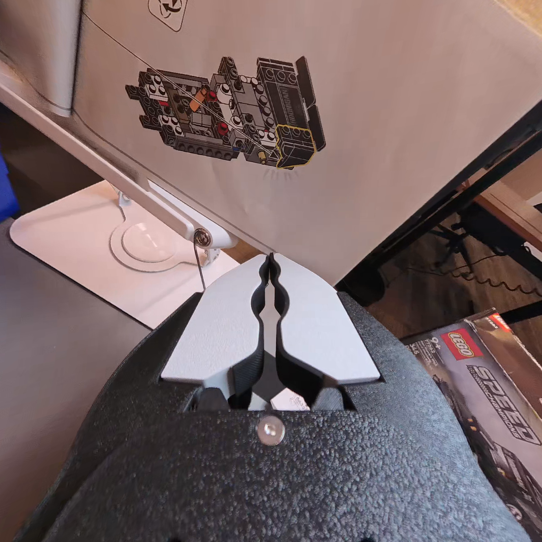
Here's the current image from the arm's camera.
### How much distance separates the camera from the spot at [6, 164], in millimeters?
Its depth is about 274 mm.

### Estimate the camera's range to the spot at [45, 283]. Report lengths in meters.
Around 0.226 m.

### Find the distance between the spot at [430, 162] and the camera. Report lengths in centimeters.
Its depth is about 8.9 cm.

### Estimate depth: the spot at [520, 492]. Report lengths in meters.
The spot at [520, 492] sits about 0.223 m away.

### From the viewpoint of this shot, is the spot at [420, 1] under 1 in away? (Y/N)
N

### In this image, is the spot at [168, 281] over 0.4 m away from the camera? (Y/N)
N

